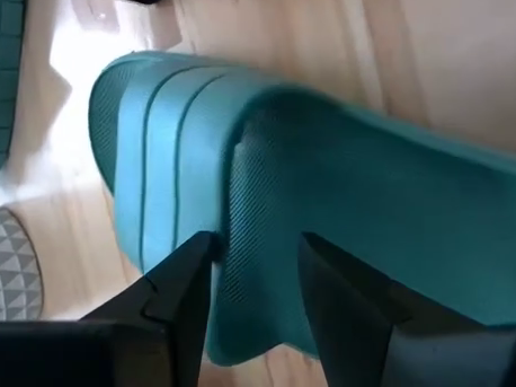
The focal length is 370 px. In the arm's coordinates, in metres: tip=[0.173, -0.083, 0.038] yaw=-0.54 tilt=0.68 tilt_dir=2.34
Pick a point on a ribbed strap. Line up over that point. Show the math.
Ribbed strap: at (199, 161)
Where the gripper would land: (272, 244)
Error right in the picture ≈ -0.017 m
Error up in the picture ≈ 0.026 m
Picture right, in the arm's axes = (cos(yaw), sin(yaw)) = (cos(-0.54), sin(-0.54)) = (0.858, -0.514)
Picture up, in the arm's axes = (-sin(yaw), cos(yaw)) = (0.514, 0.858)
Move = error right * picture right + error up * picture up = -0.017 * (0.858, -0.514) + 0.026 * (0.514, 0.858) = (-0.001, 0.031) m
Target = tip + move = (0.173, -0.083) + (-0.001, 0.031) = (0.172, -0.052) m
Length of the move = sqrt((-0.001)^2 + 0.031^2) = 0.031 m
Lined up before the move (within 0.02 m)? 0.031 >= 0.02, so no
